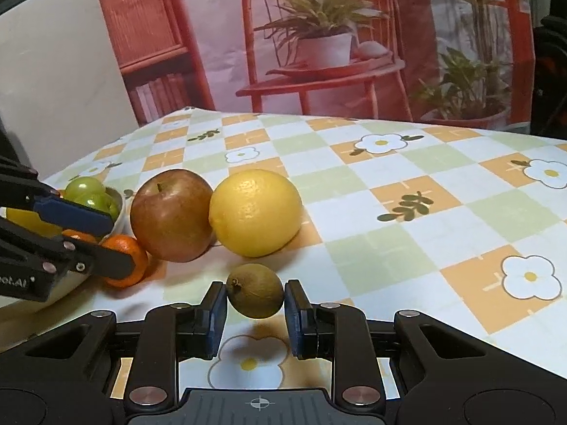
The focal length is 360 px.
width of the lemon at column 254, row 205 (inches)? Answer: Around 2.3 inches.
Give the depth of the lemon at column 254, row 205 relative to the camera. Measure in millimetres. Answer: Around 213 millimetres.
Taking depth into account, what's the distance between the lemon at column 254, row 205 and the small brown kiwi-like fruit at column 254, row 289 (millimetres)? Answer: Around 76 millimetres.
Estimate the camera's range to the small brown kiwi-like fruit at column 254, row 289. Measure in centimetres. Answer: Around 14.5 centimetres.
